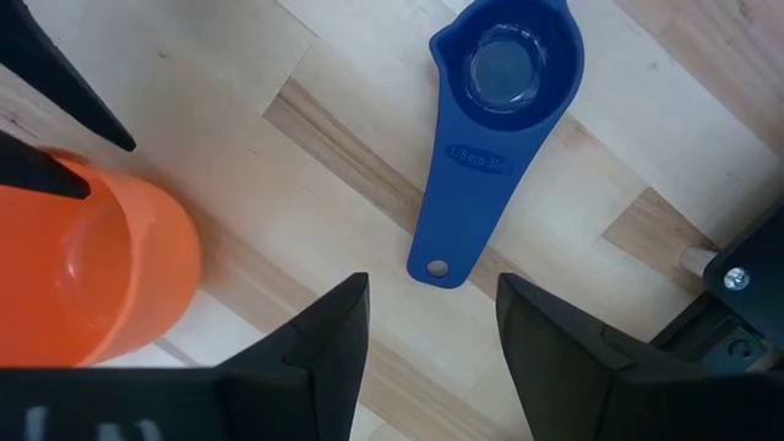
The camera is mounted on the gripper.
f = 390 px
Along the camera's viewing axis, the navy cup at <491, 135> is 0.149 metres out.
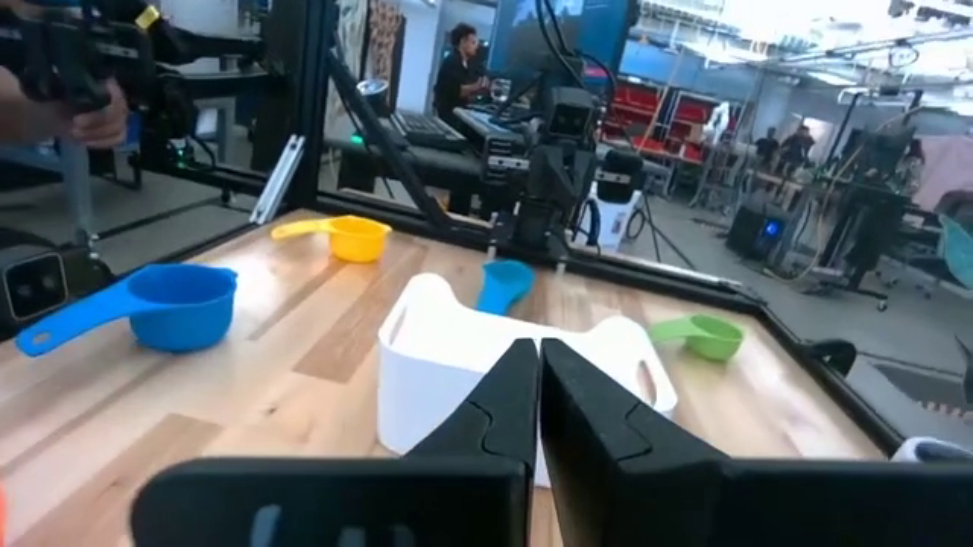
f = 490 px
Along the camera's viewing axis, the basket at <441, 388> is 0.296 metres out.
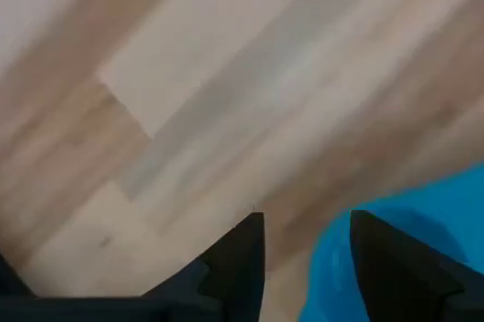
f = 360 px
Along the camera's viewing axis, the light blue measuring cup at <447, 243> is 0.121 metres out.
